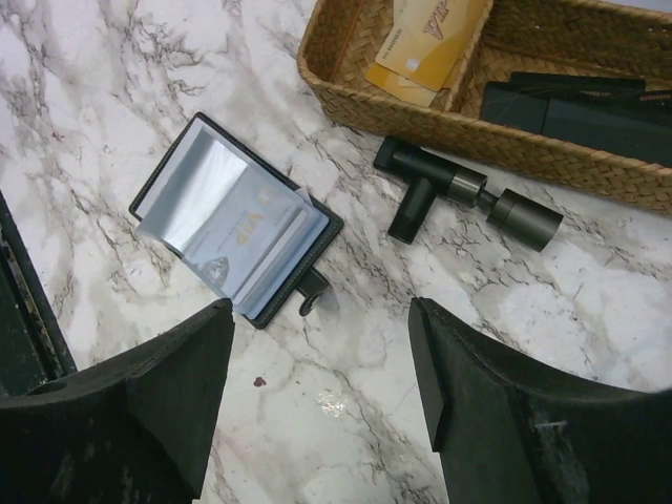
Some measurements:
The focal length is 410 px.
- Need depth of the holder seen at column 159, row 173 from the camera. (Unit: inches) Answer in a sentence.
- The holder seen at column 159, row 173 lies at roughly 13.5 in from the camera.
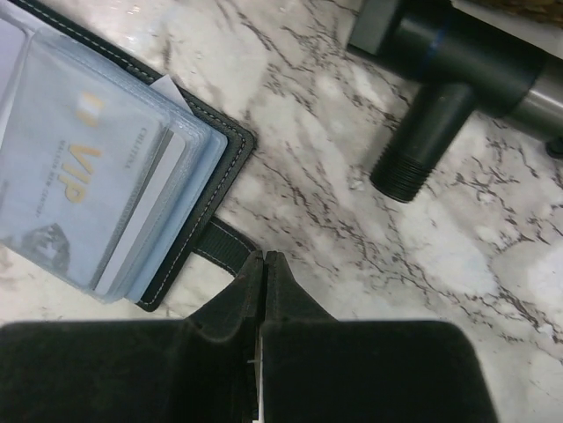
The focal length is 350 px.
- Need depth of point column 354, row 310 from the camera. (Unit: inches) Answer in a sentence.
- Point column 354, row 310 lies at roughly 6.7 in from the camera.
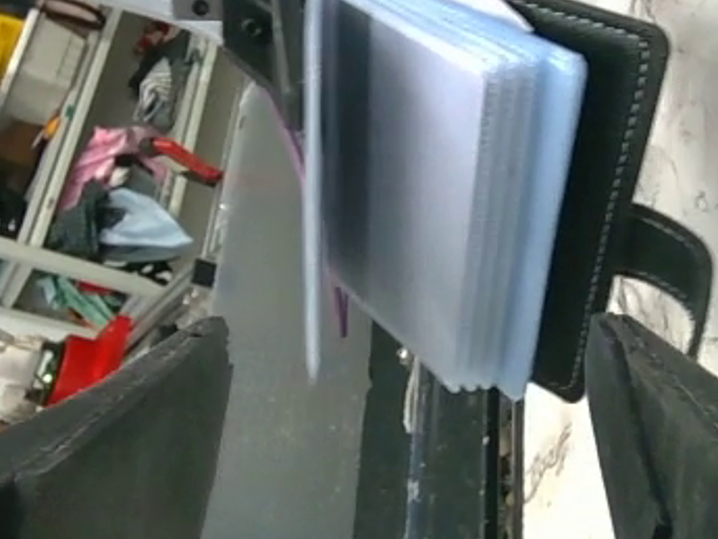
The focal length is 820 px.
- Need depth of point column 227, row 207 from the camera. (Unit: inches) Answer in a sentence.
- Point column 227, row 207 lies at roughly 38.3 in from the camera.
